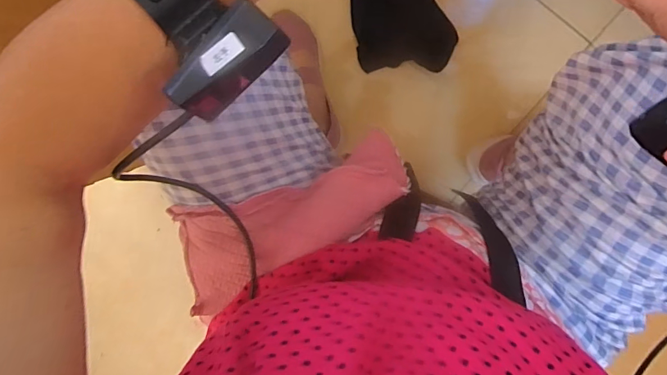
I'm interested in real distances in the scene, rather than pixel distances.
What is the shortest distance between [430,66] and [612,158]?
1.384 ft

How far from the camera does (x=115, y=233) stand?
865 mm

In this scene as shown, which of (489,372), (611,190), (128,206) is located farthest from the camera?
(128,206)

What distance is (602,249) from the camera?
1.138 ft

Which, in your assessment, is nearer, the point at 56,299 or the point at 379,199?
the point at 56,299

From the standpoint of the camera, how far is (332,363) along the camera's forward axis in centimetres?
24.1

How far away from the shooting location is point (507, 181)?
17.34 inches

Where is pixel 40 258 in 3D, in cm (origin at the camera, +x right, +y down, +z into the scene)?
(-15.3, 3.6, 22.2)

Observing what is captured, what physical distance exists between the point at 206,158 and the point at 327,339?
16.6 cm

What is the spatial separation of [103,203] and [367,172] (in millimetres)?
651

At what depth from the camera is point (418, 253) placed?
0.350 meters

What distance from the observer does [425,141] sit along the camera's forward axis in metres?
0.871

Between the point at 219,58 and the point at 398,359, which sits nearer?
the point at 219,58

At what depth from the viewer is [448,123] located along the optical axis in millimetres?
840

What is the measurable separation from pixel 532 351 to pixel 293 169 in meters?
0.233

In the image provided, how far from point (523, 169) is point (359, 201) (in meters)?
0.175

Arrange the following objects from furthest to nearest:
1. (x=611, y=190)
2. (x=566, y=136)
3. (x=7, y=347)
(x=566, y=136) > (x=611, y=190) > (x=7, y=347)

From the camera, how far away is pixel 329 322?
271mm

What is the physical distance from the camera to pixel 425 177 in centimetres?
88.4

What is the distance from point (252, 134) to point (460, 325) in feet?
0.688

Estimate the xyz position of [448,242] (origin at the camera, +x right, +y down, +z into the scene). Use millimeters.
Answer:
(99, 47, 372)

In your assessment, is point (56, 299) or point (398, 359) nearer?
point (56, 299)

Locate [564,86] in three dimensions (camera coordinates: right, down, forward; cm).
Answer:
(20.9, -9.2, 38.3)
